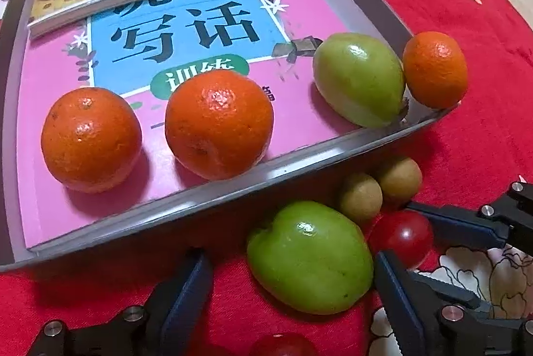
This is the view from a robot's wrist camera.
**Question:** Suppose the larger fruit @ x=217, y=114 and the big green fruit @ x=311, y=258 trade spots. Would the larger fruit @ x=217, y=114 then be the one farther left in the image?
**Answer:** No

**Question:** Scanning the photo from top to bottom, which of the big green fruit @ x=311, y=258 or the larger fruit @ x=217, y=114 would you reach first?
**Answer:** The larger fruit

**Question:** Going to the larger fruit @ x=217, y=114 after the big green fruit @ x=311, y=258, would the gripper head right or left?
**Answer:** Left

